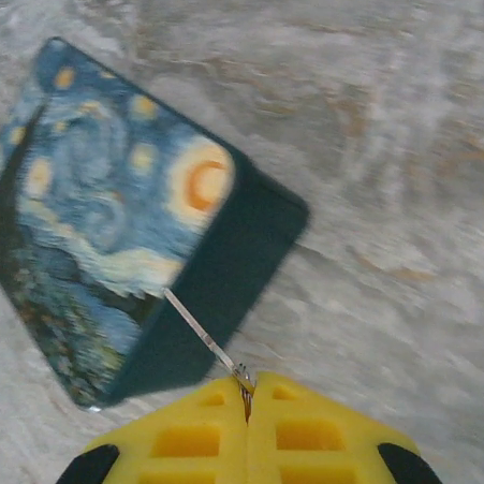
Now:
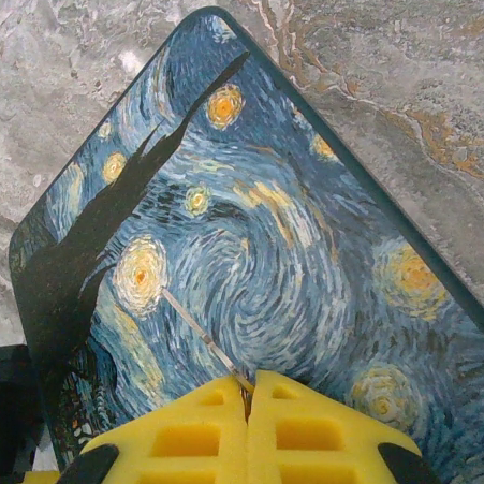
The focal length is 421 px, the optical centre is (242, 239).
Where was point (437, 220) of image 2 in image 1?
[226, 112]
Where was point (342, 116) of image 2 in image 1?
[173, 73]
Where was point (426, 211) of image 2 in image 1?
[220, 110]
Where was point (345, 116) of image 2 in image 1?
[174, 73]
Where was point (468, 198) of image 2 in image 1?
[238, 95]
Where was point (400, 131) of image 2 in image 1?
[203, 72]
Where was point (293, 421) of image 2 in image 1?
on the gripper
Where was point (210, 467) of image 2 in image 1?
on the gripper
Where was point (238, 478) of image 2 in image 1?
on the gripper
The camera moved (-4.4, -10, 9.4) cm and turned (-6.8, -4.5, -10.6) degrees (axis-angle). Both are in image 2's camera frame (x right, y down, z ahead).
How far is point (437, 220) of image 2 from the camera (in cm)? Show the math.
Same point in image 1: (226, 112)
Lens distortion: small
Corrected for the turn = (226, 112) rotated by (6.8, 4.5, 10.6) degrees = (288, 57)
Shift in y = 57 − 220 = -163 px
Pixels from centre = 57 − 239 = -182 px
Depth = (focal length × move down − pixels from centre × move ahead) ÷ shift = (421 × (-10) − (-182) × 9.4) ÷ (-163) = (-4210 − (-1710.8)) ÷ (-163) = -2499.2 ÷ (-163) = 15.3 cm
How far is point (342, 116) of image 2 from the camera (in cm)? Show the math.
Same point in image 1: (173, 73)
Lens distortion: small
Corrected for the turn = (173, 73) rotated by (6.8, 4.5, 10.6) degrees = (241, 6)
Shift in y = 6 − 116 = -110 px
Pixels from centre = 6 − 239 = -233 px
Depth = (focal length × move down − pixels from centre × move ahead) ÷ shift = (421 × (-10) − (-233) × 9.4) ÷ (-110) = (-4210 − (-2190.2)) ÷ (-110) = -2019.8 ÷ (-110) = 18.4 cm
